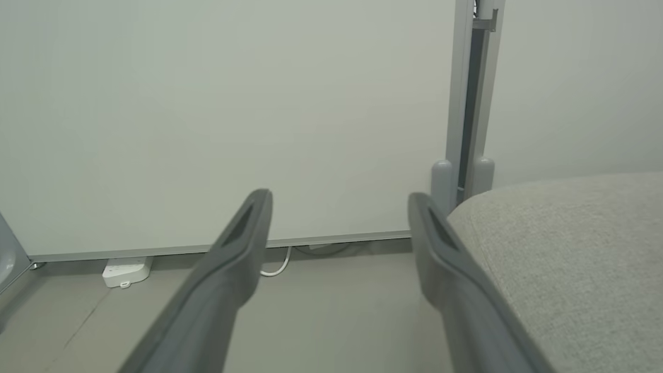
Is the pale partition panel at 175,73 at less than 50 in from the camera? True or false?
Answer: True
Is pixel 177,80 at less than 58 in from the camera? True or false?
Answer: True
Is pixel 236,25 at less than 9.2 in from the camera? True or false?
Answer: False
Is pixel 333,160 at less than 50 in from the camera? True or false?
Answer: True
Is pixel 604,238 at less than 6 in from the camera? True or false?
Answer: False
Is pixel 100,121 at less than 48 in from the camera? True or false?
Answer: True
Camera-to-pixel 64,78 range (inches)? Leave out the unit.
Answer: 23.4
